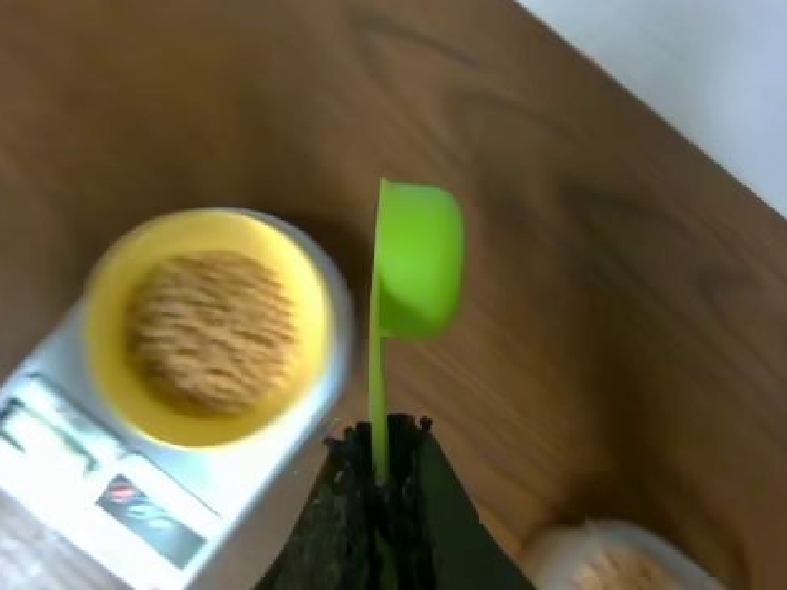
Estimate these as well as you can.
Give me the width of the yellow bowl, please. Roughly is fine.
122 mm.

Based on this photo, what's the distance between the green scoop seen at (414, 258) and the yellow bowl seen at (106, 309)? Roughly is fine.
206 mm.

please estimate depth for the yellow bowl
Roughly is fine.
275 mm.

